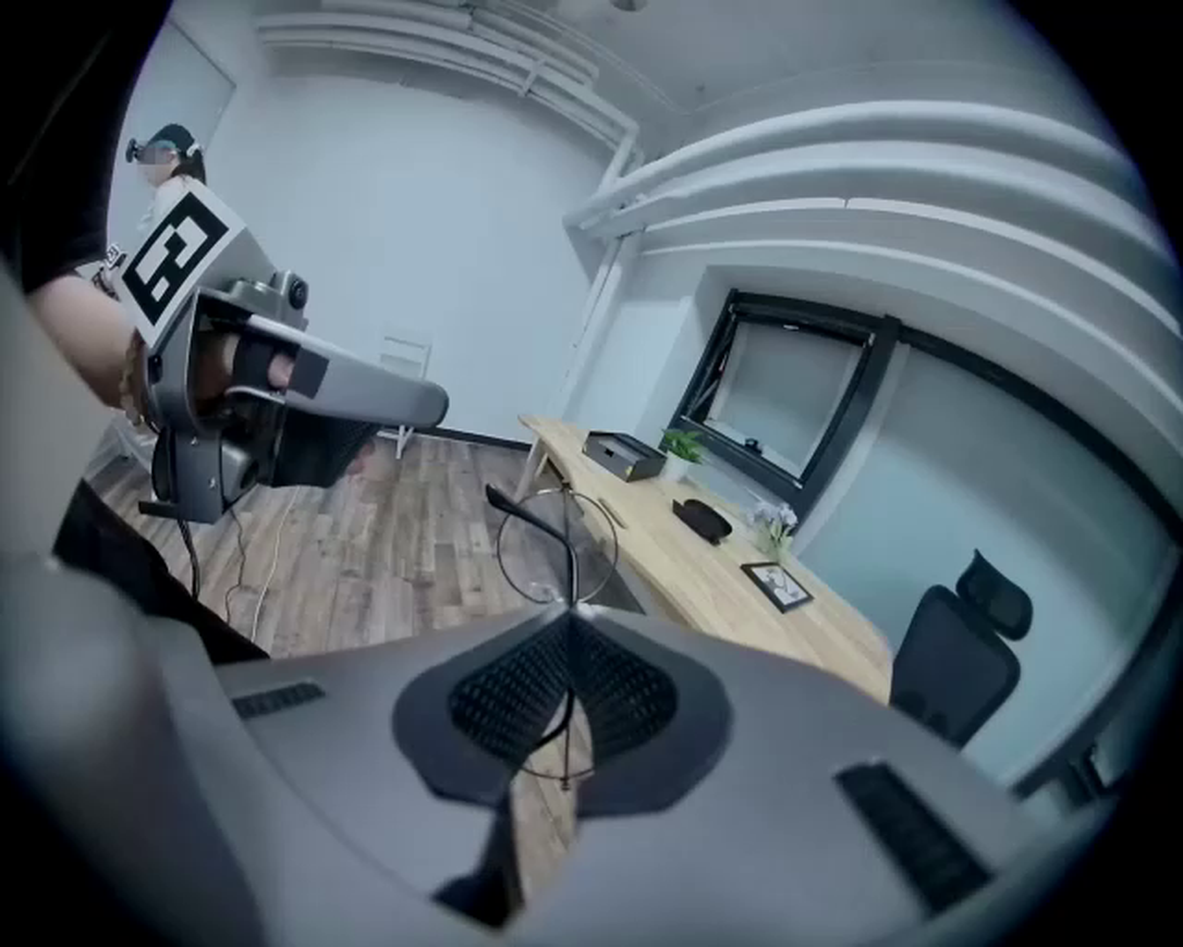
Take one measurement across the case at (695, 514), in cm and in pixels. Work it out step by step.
True span ~ 17.2 cm
Edges: (678, 501), (726, 537)
Span in pixels = sqrt((726 - 678)**2 + (537 - 501)**2) = 60 px
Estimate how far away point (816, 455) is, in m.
1.020
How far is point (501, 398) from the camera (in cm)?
225.0
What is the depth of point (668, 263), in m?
1.530
